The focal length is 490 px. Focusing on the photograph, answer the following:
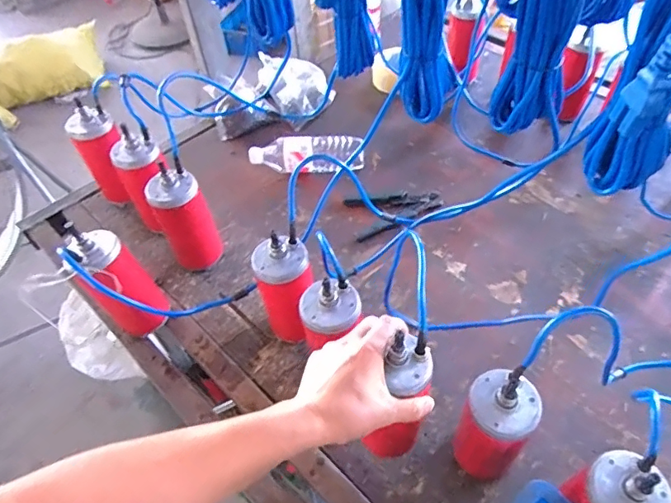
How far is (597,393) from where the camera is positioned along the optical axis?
66.2 cm

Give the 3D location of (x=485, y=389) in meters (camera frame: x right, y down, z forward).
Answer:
(0.160, 0.147, 0.513)

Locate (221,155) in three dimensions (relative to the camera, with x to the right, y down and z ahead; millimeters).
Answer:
(-235, -200, 1030)

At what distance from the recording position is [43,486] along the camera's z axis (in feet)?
1.139

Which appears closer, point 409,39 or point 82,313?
point 409,39

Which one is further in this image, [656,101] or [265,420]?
[265,420]

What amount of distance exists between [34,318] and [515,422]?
4.897 ft

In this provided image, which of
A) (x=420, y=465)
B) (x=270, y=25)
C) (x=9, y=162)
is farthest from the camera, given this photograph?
(x=9, y=162)

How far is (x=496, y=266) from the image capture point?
81.4 cm

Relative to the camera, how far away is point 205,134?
1064 millimetres

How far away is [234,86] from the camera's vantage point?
101.9 cm

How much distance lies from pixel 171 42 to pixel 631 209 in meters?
2.482

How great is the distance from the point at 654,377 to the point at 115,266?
0.760 metres

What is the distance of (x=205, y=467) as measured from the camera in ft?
1.322

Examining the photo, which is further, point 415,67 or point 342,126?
point 342,126

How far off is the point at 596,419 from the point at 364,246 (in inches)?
17.28

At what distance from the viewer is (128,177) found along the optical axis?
0.806m

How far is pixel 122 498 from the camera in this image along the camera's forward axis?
0.369 metres

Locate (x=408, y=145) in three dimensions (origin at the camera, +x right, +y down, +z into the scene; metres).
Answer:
(0.154, -0.222, 1.020)

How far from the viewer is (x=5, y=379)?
154.8cm

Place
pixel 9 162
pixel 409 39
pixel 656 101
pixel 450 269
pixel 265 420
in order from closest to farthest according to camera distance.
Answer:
pixel 656 101 → pixel 265 420 → pixel 409 39 → pixel 450 269 → pixel 9 162

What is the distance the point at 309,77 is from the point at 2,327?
1167mm

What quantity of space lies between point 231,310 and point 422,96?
1.475 ft
